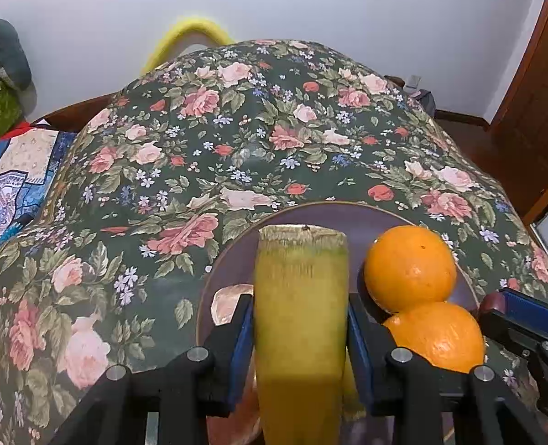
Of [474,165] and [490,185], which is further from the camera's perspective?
[474,165]

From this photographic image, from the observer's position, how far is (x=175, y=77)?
41.8 centimetres

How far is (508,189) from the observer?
4.292 feet

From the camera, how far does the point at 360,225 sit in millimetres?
202

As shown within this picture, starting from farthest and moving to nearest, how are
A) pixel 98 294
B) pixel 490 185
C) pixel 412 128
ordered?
pixel 412 128 → pixel 490 185 → pixel 98 294

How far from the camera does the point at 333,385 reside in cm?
9.0

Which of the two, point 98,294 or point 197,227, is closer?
point 98,294

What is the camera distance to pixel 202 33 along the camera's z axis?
1010 millimetres

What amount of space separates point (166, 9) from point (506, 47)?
2.12 meters

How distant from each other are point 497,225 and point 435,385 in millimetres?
275

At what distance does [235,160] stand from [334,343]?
0.944ft

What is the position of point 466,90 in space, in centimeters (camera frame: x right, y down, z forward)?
(132.9, -95.8, 147.6)

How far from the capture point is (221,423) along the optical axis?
4.20 inches

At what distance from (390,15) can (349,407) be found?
1589mm

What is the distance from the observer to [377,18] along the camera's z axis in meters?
1.07

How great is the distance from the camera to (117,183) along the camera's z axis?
0.30 meters

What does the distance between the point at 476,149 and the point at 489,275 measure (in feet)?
6.14

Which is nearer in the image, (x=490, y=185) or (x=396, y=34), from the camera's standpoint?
(x=490, y=185)

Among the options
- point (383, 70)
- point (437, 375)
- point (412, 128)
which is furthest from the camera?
point (383, 70)

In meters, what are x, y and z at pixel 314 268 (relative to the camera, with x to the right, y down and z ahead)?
(0.014, 0.016, 0.095)

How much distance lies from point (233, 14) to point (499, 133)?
6.445 ft

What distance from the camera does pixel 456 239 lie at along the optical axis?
216 mm

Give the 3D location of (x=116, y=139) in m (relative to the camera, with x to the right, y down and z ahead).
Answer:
(-0.236, -0.123, 0.356)
